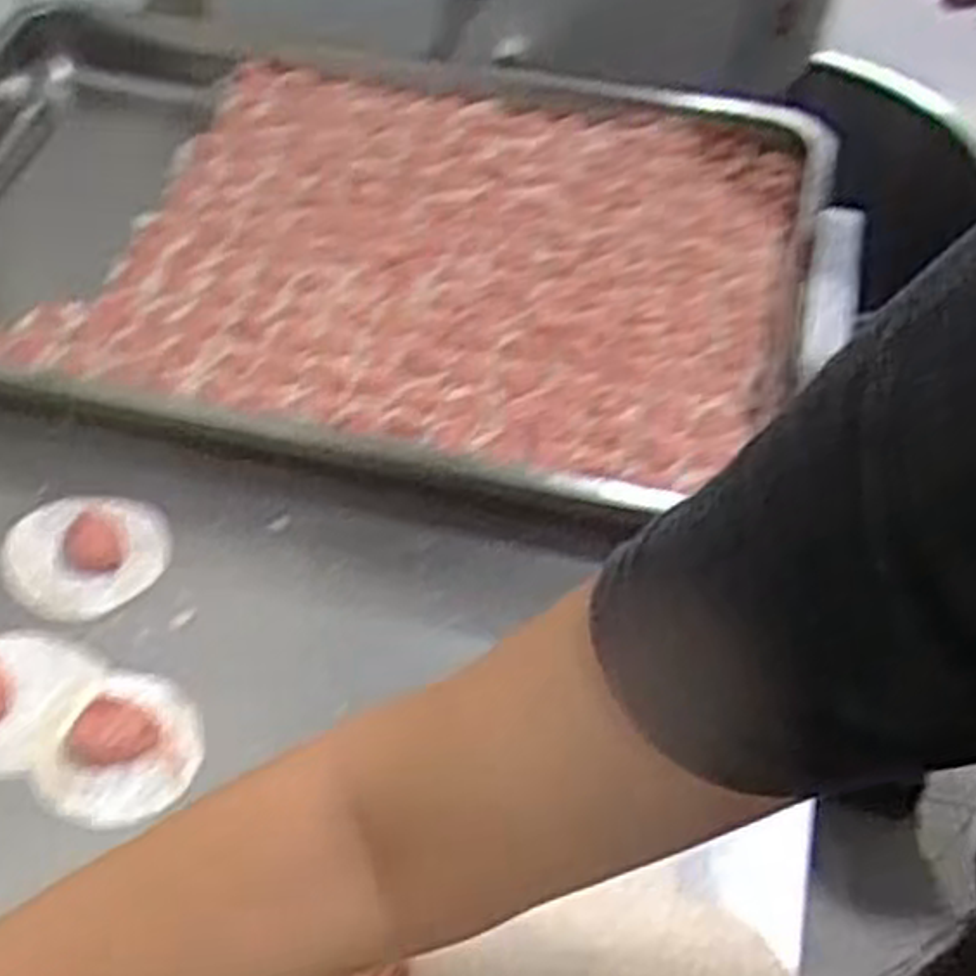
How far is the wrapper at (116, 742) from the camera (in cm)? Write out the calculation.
Edge pixels: (35, 757), (204, 756)
Real size ≈ 8.1 cm
Size in the image = √((204 - 35)² + (757 - 756)²) = 169 px
Focal length ≈ 1280 px
Distance from the camera = focal length · real size / size in the image = 1280 · 8.1 / 169 = 61.3 cm
